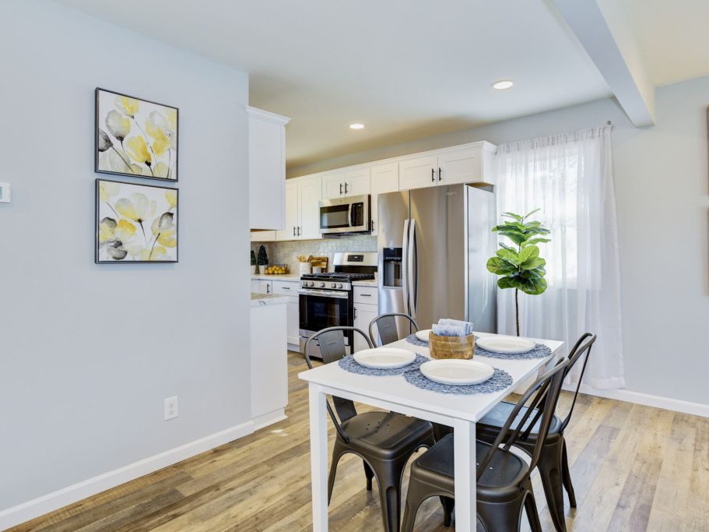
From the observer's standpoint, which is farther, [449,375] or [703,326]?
[703,326]

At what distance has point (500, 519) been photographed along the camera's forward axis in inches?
54.8

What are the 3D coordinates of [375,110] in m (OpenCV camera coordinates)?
(0.18, -1.34, 3.63)

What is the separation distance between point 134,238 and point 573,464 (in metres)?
2.77

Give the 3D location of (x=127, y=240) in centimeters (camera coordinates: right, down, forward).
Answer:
(-122, -14, 229)

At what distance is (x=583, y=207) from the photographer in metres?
3.46

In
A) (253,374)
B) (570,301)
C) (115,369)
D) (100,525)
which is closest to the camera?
(100,525)

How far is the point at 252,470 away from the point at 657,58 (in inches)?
144

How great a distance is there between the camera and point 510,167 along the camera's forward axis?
12.7 feet

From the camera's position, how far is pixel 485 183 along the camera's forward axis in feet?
12.7

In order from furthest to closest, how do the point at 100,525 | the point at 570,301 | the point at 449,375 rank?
the point at 570,301
the point at 100,525
the point at 449,375

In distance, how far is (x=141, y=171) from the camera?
234 cm

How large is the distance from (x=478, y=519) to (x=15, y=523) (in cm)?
206

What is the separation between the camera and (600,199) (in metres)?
3.39

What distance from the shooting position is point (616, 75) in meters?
2.32

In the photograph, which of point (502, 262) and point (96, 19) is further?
point (502, 262)

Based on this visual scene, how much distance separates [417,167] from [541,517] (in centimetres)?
313

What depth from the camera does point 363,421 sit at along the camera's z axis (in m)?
1.98

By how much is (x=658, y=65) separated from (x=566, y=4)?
69.2 inches

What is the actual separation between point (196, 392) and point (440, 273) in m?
2.17

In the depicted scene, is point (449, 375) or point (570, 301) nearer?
point (449, 375)

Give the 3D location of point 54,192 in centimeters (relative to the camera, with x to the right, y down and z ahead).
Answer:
(-146, -36, 207)

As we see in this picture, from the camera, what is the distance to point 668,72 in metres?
2.96
